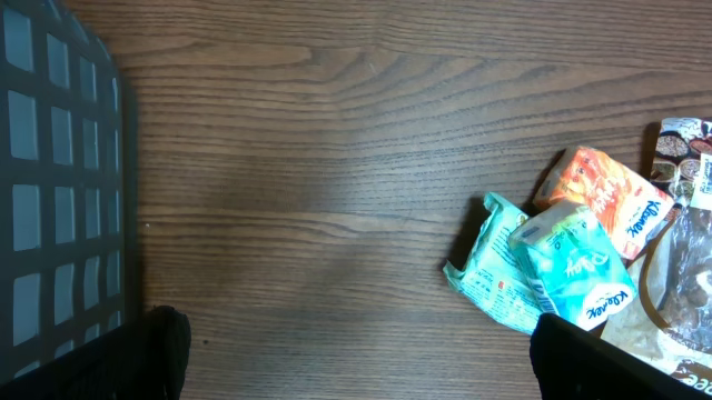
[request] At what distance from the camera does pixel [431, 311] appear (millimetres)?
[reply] 272 millimetres
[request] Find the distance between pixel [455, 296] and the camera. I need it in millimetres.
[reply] 272 millimetres
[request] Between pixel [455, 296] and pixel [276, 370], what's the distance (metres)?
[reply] 0.145 metres
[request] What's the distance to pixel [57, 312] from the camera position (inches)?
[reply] 6.2 inches
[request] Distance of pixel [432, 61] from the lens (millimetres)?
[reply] 271 millimetres
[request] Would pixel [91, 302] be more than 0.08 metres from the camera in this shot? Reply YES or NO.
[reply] YES
